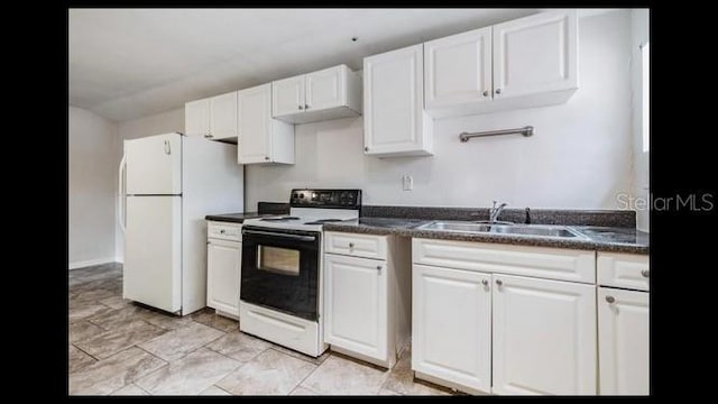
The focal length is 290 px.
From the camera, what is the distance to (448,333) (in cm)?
152

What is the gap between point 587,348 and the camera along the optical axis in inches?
49.3

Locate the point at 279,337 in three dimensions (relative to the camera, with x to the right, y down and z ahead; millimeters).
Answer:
(-541, 924, 2012)

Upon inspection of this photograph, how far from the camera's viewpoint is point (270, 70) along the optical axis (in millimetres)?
2654

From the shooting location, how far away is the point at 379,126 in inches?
82.7

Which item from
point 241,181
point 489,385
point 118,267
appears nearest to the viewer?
point 489,385

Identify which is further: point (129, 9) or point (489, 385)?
point (129, 9)

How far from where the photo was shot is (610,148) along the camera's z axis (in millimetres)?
1752

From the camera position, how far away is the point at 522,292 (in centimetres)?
136

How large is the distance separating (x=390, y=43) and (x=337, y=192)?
4.01 feet

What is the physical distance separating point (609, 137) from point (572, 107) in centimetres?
27

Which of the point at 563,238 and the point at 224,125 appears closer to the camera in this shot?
the point at 563,238

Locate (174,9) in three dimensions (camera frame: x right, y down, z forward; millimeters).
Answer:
(-1144, -1193, 1824)

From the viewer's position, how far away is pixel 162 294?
99.8 inches

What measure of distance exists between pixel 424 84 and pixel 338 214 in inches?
48.0

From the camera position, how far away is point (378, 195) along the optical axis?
8.12ft

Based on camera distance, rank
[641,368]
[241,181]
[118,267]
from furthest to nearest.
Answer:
[118,267] → [241,181] → [641,368]

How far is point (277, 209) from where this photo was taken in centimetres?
300

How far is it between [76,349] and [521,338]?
2.73 m

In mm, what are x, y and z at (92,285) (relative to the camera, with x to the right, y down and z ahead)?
(-3042, 954, 3359)

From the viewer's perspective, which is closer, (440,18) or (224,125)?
(440,18)

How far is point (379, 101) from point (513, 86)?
839mm

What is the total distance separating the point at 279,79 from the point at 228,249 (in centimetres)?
167
